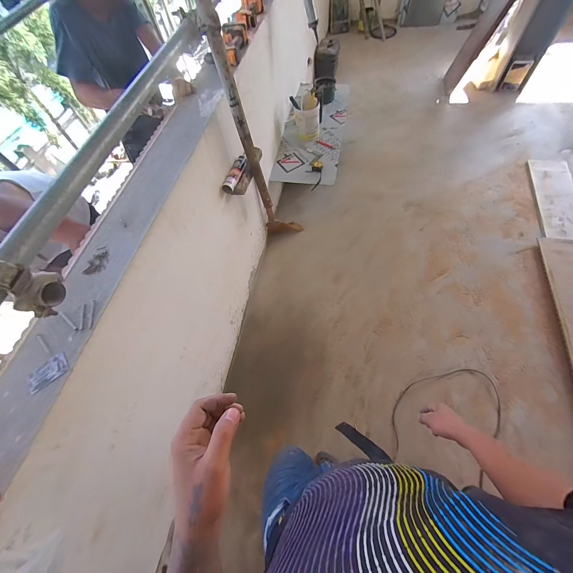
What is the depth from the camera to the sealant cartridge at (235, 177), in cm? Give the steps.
Opposite edges: (244, 155), (225, 192)
Actual size across the line of sight ≈ 19.2 cm
Size in pixels = √((244 − 225)² + (192 − 155)²) = 42 px
Focal length ≈ 270 px
Depth = focal length × actual size ÷ size in pixels = 270 × 19.2 ÷ 42 = 123.4 cm
